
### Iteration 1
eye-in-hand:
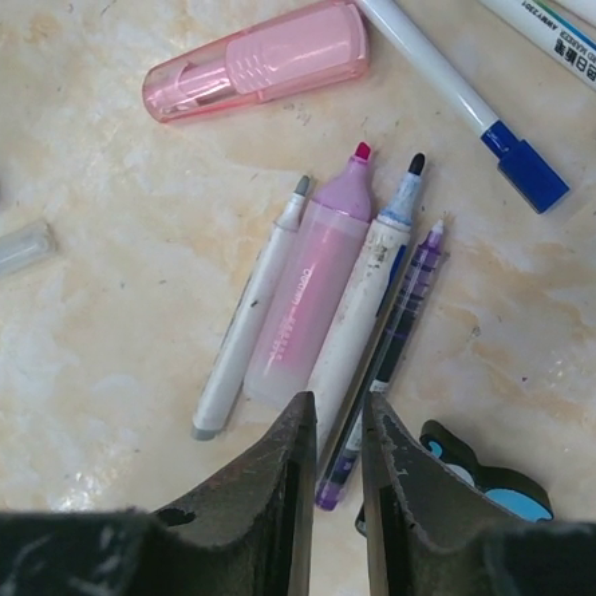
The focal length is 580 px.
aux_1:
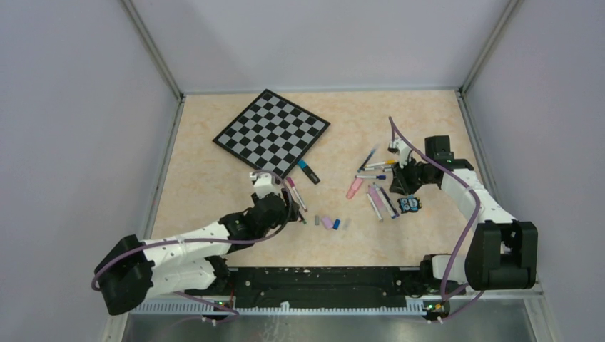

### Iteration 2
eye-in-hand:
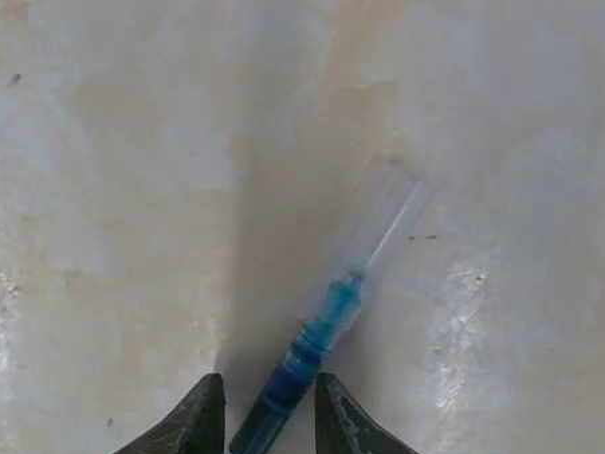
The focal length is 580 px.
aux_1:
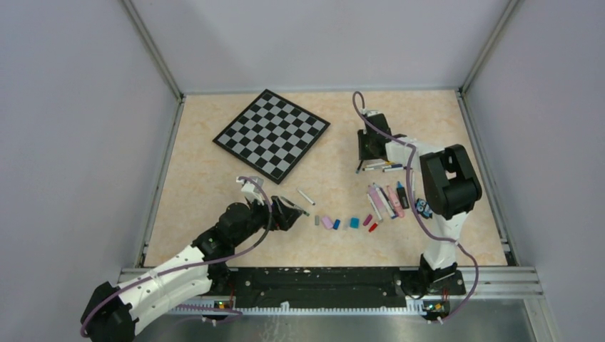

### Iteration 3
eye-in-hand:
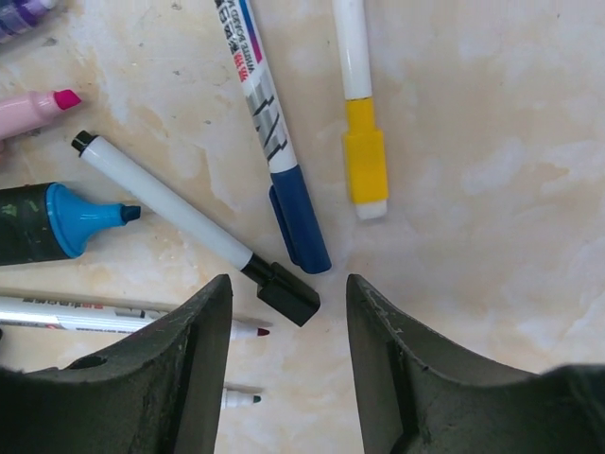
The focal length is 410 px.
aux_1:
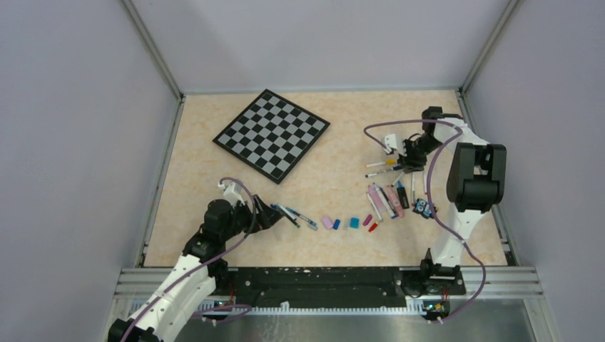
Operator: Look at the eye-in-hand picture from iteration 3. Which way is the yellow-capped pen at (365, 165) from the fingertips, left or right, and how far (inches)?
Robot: right by 1.0 inches
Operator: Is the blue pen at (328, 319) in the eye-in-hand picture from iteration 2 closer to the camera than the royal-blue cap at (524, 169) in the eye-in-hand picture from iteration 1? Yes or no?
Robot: yes
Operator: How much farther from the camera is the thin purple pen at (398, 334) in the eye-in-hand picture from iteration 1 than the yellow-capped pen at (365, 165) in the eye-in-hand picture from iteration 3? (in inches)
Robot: 2.8 inches
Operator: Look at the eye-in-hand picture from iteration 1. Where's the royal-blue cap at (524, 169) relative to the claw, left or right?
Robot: right
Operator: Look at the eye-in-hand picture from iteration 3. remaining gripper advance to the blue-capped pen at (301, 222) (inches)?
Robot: approx. 0.6 inches
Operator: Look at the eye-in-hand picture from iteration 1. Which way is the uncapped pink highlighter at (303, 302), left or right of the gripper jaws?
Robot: left
